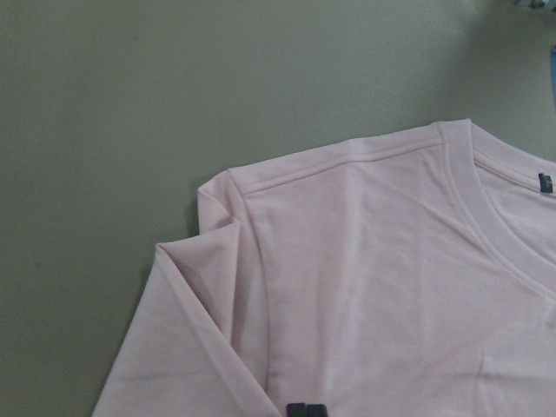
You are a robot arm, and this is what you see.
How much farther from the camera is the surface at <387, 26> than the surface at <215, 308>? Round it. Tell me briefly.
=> Something like 3 inches.
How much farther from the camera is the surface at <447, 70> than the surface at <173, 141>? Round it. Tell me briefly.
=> Something like 2 inches.
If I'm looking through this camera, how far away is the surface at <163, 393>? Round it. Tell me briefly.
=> Depth: 7 inches.
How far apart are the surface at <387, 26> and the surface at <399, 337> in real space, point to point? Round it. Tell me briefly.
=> About 8 inches.
